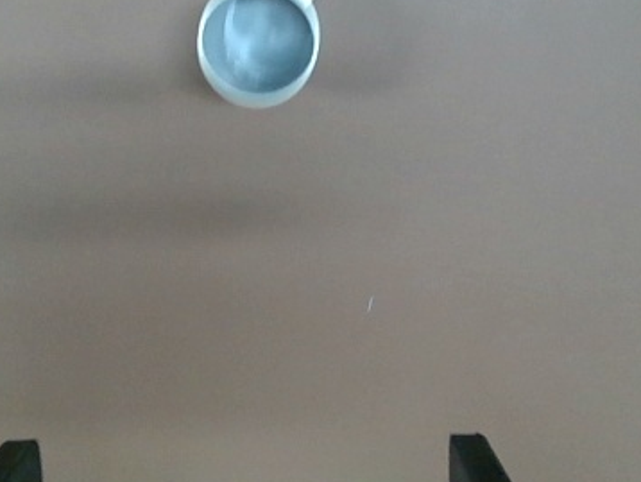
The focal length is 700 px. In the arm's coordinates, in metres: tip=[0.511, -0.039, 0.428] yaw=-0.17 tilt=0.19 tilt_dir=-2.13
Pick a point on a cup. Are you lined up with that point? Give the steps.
Cup: at (258, 38)
Going straight down, the gripper lands at: (313, 117)
Error right in the picture ≈ -0.042 m
Error up in the picture ≈ 0.066 m
Picture right, in the arm's axes = (cos(yaw), sin(yaw)) = (cos(-0.17), sin(-0.17)) = (0.986, -0.169)
Picture up, in the arm's axes = (-sin(yaw), cos(yaw)) = (0.169, 0.986)
Move = error right × picture right + error up × picture up = -0.042 × (0.986, -0.169) + 0.066 × (0.169, 0.986) = (-0.030, 0.072) m
Target = tip + move = (0.511, -0.039) + (-0.030, 0.072) = (0.481, 0.033) m
Distance to move = √((-0.030)² + 0.072²) = 0.078 m
Lined up (within 0.02 m)? 0.078 ≥ 0.02, so no
